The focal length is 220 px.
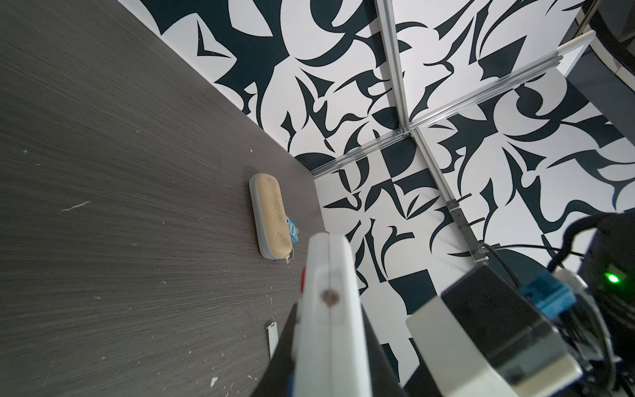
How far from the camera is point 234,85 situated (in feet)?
1.839

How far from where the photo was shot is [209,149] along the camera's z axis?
421mm

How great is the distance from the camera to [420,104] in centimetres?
80.4

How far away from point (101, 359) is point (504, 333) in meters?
0.305

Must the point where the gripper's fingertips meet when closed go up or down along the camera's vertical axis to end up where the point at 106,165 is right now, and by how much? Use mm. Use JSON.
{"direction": "up", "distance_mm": 77}

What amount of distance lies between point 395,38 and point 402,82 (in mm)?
141

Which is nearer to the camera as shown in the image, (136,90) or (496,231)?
(136,90)

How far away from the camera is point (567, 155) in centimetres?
67.2

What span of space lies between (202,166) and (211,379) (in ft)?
0.962

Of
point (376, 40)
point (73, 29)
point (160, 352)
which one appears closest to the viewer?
point (160, 352)

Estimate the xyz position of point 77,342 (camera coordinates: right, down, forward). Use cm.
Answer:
(-21.2, 12.2, 19.0)

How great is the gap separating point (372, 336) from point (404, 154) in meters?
0.873

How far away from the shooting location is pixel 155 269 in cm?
26.4

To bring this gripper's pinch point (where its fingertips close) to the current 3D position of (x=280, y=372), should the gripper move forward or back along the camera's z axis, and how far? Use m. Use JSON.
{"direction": "back", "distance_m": 0.026}

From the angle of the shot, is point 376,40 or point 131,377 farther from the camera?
point 376,40

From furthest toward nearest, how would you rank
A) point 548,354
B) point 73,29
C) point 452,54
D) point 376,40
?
point 452,54
point 376,40
point 73,29
point 548,354

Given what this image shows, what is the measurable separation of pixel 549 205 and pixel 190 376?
3.022 feet

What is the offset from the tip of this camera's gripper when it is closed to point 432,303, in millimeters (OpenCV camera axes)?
(50, -2, 8)

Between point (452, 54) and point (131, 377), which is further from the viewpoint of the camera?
point (452, 54)

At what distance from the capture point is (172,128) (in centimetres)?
35.9

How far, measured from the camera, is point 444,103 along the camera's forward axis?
0.831 m

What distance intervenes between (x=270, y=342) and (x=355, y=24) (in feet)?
2.102

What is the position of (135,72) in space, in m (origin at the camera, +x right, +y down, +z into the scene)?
(-0.288, -0.165, 0.335)

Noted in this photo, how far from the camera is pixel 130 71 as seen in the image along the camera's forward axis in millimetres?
326

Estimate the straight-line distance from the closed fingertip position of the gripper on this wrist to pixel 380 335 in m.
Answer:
0.769

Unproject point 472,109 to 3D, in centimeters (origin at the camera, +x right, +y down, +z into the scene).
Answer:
(54.6, -28.0, 82.8)

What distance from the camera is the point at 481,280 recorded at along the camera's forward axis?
9.5 centimetres
